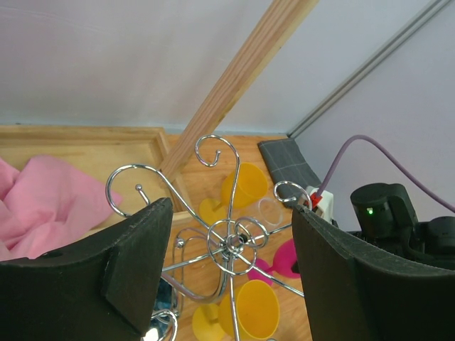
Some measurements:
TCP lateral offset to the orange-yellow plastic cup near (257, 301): Right 4.2 centimetres.
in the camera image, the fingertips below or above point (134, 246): Above.
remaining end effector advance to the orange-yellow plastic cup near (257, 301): 5.2 centimetres.
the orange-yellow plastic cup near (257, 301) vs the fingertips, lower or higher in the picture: Lower.
